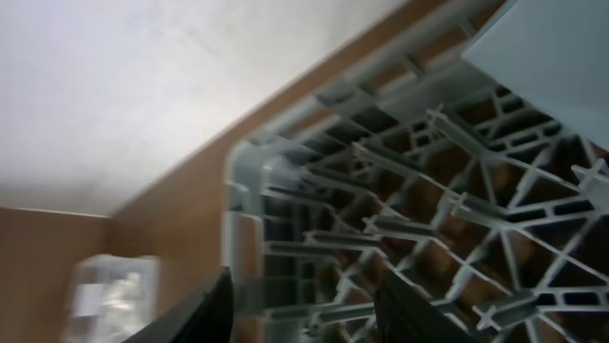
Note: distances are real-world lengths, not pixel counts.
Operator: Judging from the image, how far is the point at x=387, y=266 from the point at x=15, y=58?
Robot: Estimated: 19.5 in.
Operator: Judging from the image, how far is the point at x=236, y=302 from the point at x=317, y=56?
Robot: Estimated: 12.0 in.
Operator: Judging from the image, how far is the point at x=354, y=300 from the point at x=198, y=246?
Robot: Estimated: 14.4 in.
